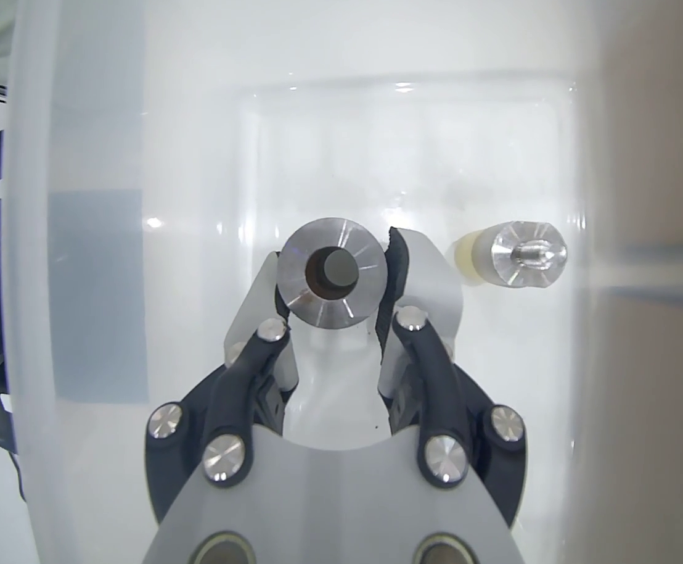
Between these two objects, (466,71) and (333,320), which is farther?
(466,71)

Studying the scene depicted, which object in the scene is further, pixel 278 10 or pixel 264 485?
pixel 278 10

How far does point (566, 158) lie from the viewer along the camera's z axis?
0.131m

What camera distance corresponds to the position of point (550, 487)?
149 mm

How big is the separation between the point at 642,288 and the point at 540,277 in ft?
0.252

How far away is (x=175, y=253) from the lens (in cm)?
15.9

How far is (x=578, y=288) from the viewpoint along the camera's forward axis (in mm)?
135

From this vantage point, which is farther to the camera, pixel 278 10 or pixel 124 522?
pixel 124 522

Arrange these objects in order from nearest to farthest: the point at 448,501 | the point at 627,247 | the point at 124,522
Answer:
the point at 448,501
the point at 627,247
the point at 124,522

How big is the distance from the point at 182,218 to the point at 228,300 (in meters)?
0.050

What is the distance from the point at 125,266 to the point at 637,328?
0.263 m

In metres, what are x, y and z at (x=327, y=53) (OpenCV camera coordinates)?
(-0.008, -0.117, 0.139)

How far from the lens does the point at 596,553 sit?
0.135 m

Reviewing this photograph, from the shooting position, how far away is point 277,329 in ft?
0.293

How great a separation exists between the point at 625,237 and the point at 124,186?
256 mm

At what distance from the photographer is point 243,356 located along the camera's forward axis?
0.272ft

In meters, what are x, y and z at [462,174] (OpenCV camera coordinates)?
(0.059, -0.053, 0.139)

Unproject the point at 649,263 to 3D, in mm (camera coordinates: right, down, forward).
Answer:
(138, -7, 120)

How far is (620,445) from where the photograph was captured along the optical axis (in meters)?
0.132

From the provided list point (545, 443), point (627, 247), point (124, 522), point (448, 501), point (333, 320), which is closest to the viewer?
point (448, 501)

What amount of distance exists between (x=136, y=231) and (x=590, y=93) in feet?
0.795

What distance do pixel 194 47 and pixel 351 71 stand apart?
8.9 centimetres

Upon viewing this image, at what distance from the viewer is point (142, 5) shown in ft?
0.497
